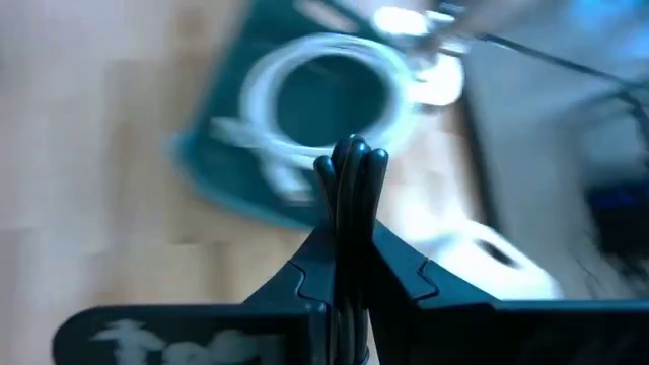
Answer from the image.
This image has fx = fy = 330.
Along the viewing direction, how far away is the spot at (56,64)? Tell me briefly. Answer: The spot at (56,64) sits about 24.5 centimeters away.
Compute the depth of the spot at (438,80) in camera coordinates. Tell me briefly. Answer: 37.8 centimeters or so.
How far does the spot at (215,293) lie from the point of view of this shot? Tell me briefly. Answer: The depth is 25.9 centimeters.
Which lies at the greater depth: the spot at (107,274) or the spot at (222,123)? Tell me briefly. Answer: Farther: the spot at (222,123)
